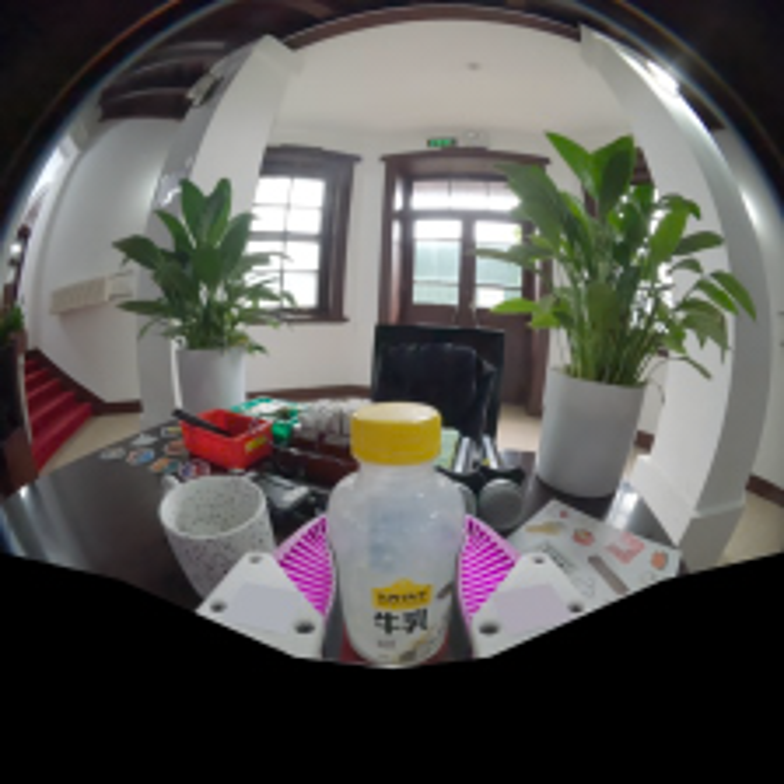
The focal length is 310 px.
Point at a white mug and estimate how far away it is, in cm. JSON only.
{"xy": [208, 523], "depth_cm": 22.4}
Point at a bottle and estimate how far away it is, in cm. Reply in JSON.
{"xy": [397, 526], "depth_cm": 9.5}
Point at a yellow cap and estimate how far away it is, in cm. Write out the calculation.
Pixel: (386, 435)
Edges: (351, 434), (439, 434)
Apparent span = 439 - 351 = 88 px
Actual span ≈ 3.0 cm
Depth = focal length · actual span / apparent span = 310 · 3.0 / 88 = 10.6 cm
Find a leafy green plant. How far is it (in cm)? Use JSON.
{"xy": [617, 313], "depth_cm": 28.8}
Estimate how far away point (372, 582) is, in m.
0.10
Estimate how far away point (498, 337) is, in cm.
92.9
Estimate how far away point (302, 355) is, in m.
3.26
